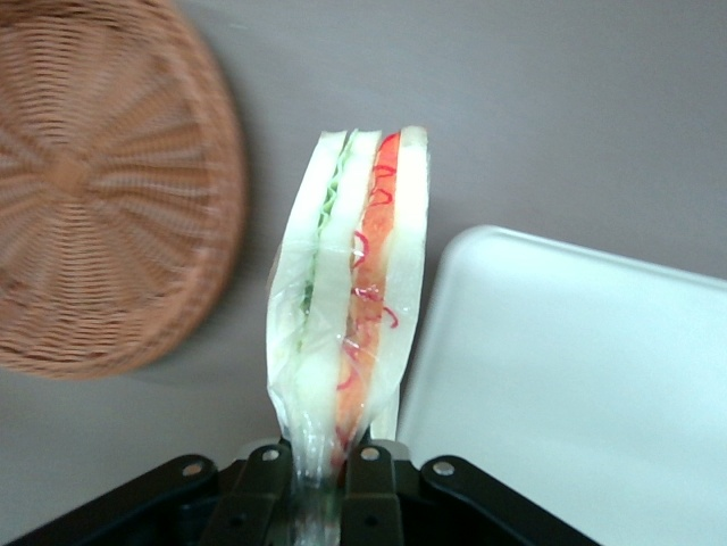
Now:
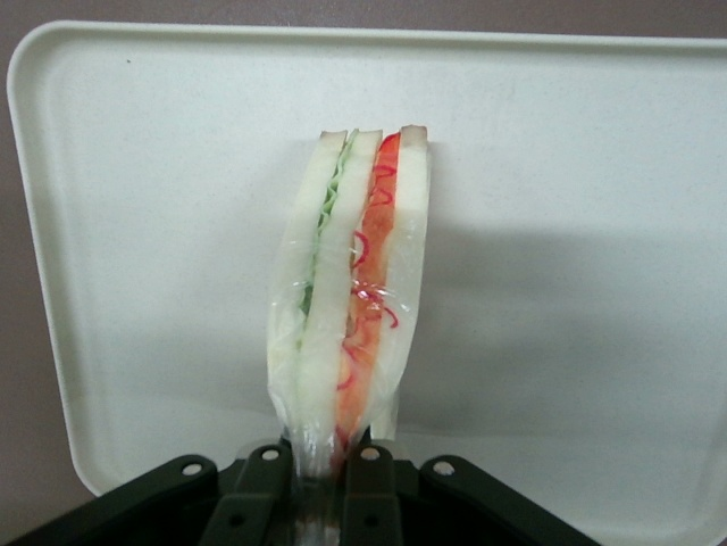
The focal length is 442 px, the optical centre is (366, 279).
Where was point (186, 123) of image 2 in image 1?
[543, 291]
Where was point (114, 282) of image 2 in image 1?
[452, 375]
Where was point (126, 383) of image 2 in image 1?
[432, 441]
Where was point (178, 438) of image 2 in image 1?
hidden
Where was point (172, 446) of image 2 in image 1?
hidden
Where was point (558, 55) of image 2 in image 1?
out of view
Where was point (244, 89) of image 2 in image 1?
[588, 279]
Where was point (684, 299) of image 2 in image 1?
out of view
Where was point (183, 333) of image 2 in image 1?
[488, 416]
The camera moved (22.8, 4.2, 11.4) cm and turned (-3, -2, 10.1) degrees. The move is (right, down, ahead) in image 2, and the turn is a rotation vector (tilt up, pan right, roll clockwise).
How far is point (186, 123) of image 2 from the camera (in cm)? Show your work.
Match in image 1: (543, 291)
Lens distortion: small
Without the rotation = (543, 291) rotated by (3, 2, -10.1) degrees = (559, 235)
Shift in x = 559 − 186 = 373 px
Pixels from centre = 559 − 366 = 193 px
Depth = (focal length × move right − pixels from centre × move ahead) / shift = (442 × 22.8 − 193 × 11.4) / 373 = (10077.6 − 2200.2) / 373 = 7877.4 / 373 = 21.1 cm
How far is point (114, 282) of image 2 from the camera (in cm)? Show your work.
Match in image 1: (452, 375)
Lens distortion: small
Without the rotation = (452, 375) rotated by (3, 2, -10.1) degrees = (481, 334)
Shift in x = 481 − 114 = 367 px
Pixels from centre = 481 − 366 = 115 px
Depth = (focal length × move right − pixels from centre × move ahead) / shift = (442 × 22.8 − 115 × 11.4) / 367 = (10077.6 − 1311) / 367 = 8766.6 / 367 = 23.9 cm
